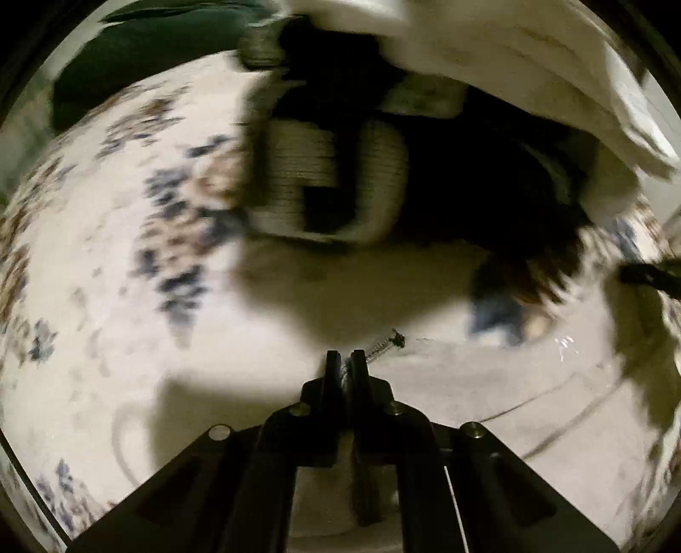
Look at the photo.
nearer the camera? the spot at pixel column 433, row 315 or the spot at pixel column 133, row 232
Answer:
the spot at pixel column 433, row 315
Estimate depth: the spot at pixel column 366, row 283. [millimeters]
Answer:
roughly 148 mm
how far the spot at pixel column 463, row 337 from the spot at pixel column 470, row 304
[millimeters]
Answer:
roughly 22 mm
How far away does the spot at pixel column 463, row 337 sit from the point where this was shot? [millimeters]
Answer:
roughly 132 mm
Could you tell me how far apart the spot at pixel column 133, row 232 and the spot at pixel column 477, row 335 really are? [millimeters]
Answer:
roughly 295 mm
